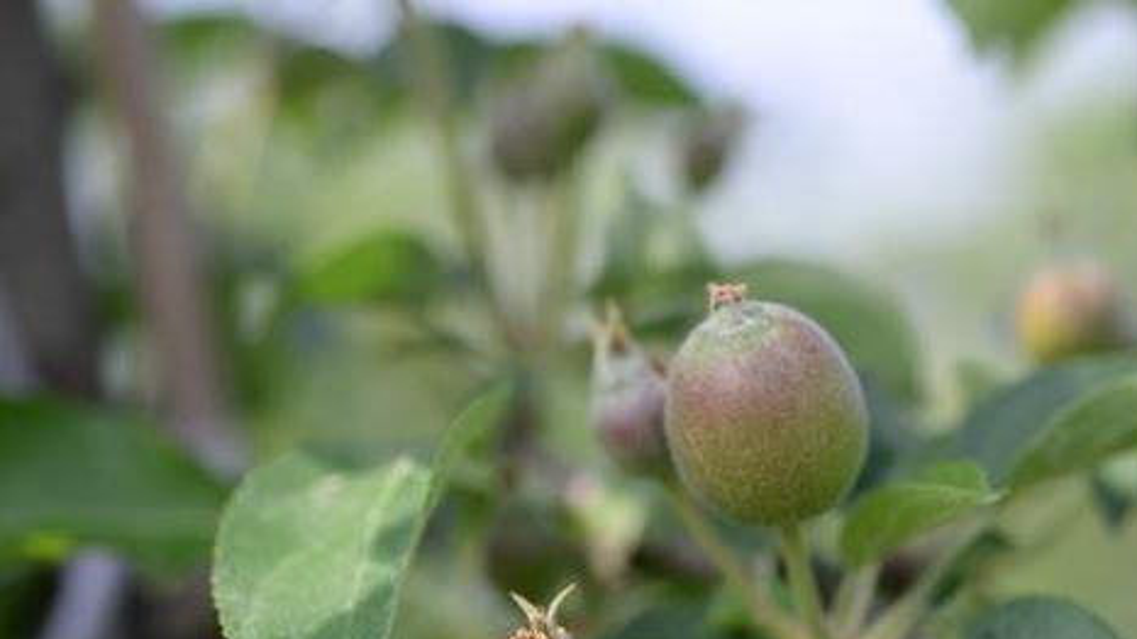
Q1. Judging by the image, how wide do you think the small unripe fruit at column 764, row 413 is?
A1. ~2.1 cm

